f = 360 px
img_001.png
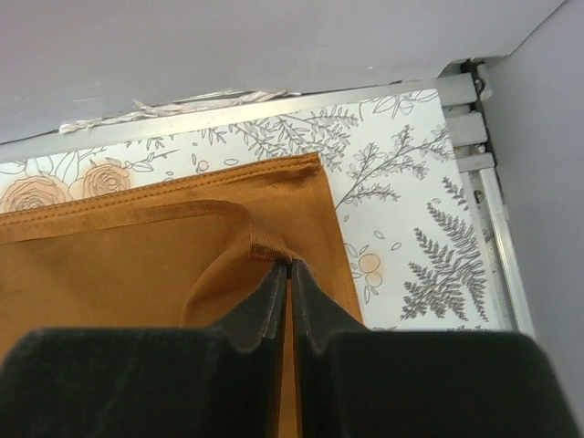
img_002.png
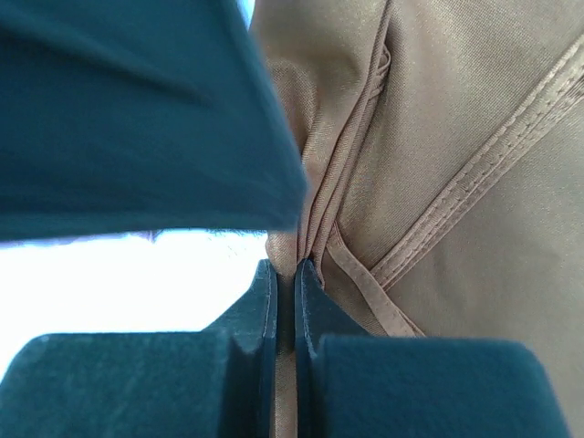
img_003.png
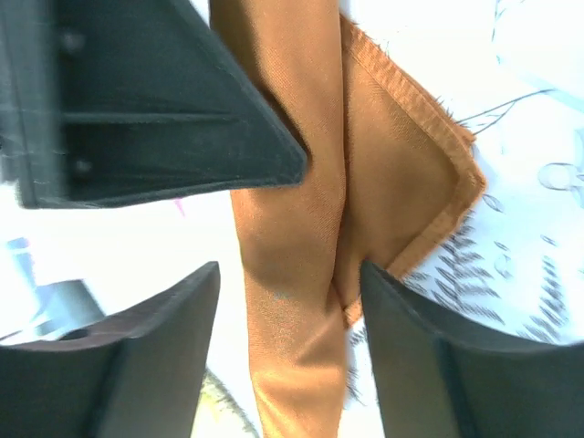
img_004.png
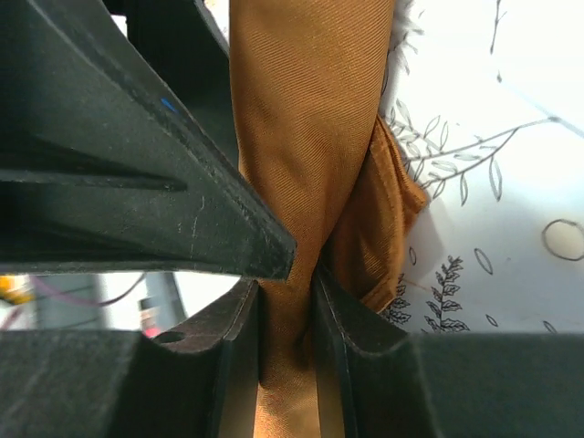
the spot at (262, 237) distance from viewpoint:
88 millimetres
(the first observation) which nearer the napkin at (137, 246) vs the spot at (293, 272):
The spot at (293, 272)
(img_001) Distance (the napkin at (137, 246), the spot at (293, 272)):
113 millimetres
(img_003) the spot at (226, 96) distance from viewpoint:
106 millimetres
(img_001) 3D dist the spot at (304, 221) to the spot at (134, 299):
104 millimetres
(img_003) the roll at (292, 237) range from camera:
140 millimetres
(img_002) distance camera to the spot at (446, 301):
133 millimetres
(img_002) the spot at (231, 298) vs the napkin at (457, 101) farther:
The spot at (231, 298)
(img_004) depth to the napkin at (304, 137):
102 millimetres
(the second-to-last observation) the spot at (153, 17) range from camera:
91 millimetres
